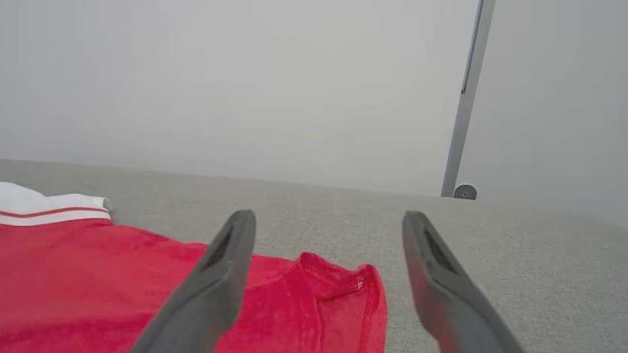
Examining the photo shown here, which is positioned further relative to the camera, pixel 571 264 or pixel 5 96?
pixel 5 96

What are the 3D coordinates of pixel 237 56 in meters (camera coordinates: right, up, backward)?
(-0.144, 0.224, -0.688)

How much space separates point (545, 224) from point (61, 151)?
97.3cm

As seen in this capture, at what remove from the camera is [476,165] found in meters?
0.752

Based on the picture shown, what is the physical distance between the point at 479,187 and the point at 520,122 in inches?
6.20

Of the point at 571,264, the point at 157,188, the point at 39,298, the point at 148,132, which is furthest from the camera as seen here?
the point at 148,132

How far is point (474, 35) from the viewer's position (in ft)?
1.977

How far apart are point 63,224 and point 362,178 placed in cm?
52.0

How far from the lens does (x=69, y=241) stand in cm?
36.0

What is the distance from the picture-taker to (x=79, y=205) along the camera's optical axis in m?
0.385

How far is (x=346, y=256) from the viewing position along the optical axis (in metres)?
0.366

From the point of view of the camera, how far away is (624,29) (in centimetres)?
57.4

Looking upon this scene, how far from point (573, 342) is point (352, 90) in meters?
0.501

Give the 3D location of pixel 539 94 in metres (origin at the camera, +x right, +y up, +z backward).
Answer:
(0.409, 0.148, -0.658)

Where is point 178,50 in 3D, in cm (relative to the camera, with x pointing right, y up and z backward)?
(-25.7, 24.0, -70.3)

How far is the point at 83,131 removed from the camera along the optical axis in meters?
0.831

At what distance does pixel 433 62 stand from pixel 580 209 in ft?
1.468

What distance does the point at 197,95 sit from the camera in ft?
2.430

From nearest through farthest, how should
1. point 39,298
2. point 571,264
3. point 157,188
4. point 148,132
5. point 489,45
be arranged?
1. point 39,298
2. point 571,264
3. point 157,188
4. point 489,45
5. point 148,132

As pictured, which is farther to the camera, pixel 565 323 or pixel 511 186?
pixel 511 186

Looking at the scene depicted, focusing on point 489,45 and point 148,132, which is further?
point 148,132

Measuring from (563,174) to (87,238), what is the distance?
2.620ft

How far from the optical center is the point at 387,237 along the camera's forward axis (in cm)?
39.8
